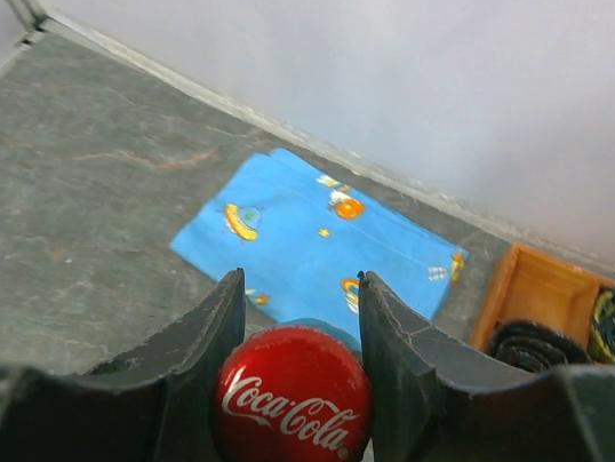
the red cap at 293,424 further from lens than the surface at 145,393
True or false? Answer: true
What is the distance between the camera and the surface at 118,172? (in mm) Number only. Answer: 559
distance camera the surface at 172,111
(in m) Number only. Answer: 0.599
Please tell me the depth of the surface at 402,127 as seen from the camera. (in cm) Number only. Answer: 46.6
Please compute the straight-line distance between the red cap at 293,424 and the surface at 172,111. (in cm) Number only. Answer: 57.8
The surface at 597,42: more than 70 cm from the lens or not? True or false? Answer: false
